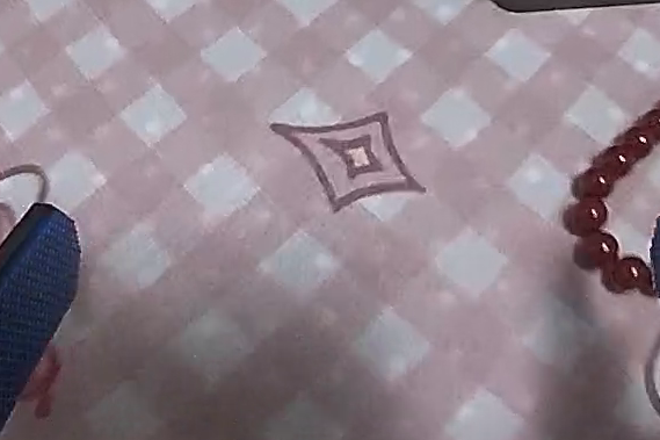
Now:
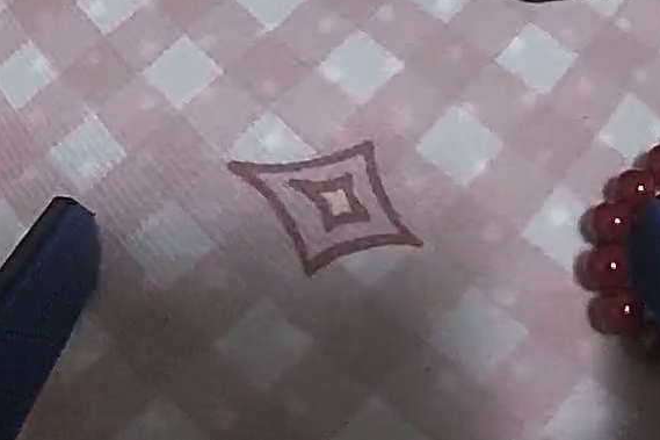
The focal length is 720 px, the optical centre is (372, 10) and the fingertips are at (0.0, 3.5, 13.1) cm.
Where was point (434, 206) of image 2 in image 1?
[434, 162]
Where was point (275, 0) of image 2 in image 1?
[310, 1]
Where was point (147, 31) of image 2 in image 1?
[203, 23]
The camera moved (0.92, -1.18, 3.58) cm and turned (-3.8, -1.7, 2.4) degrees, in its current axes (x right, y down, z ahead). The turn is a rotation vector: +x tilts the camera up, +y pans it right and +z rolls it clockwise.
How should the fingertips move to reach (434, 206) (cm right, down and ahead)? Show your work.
Match in image 1: (434, 162)
Lens distortion: small
With the camera's turn undone = (434, 162) rotated by (3.8, 1.7, -2.4) degrees = (460, 110)
Disparity in y = 110 - 206 = -96 px
Pixels from centre = 110 - 10 = 100 px
Depth = (focal length * move down - pixels from centre * move ahead) / disparity = (720 * (-1.18) - 100 * 3.58) / (-96) = (-849.6 - 358) / (-96) = -1207.6 / (-96) = 12.6 cm
Right of the camera = (x - centre x) * depth / focal length = (434 - 372) * 12.6 / 720 = 1.1 cm
Down from the camera = (y - centre y) * depth / focal length = (206 - 10) * 12.6 / 720 = 3.4 cm
From the fingertips = (right, down, depth) - fingertips = (1.1, 3.4, 12.6) - (0.0, 3.5, 13.1) = (1.1, -0.1, -0.5) cm
Between the fingers? yes
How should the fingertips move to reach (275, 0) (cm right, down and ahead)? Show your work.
Match in image 1: (310, 1)
Lens distortion: small
With the camera's turn undone = (310, 1) rotated by (3.8, 1.7, -2.4) degrees = (330, -45)
Disparity in x = 330 - 275 = 55 px
Pixels from centre = 330 - 372 = -42 px
Depth = (focal length * move right - pixels from centre * move ahead) / disparity = (720 * 0.92 - (-42) * 3.58) / 55 = (662.4 - (-150.36)) / 55 = 812.76 / 55 = 14.8 cm
Right of the camera = (x - centre x) * depth / focal length = (275 - 372) * 14.8 / 720 = -2.0 cm
Down from the camera = (y - centre y) * depth / focal length = (0 - 10) * 14.8 / 720 = -0.2 cm
From the fingertips = (right, down, depth) - fingertips = (-2.0, -0.2, 14.8) - (0.0, 3.5, 13.1) = (-2.0, -3.7, 1.7) cm
Between the fingers? no
